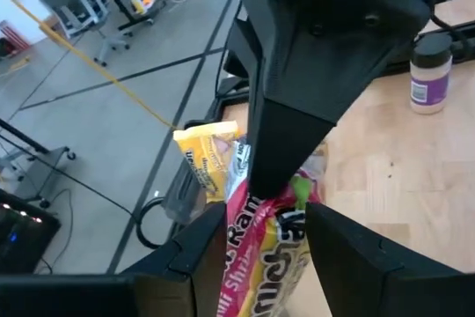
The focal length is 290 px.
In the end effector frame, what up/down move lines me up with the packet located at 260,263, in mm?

20 down

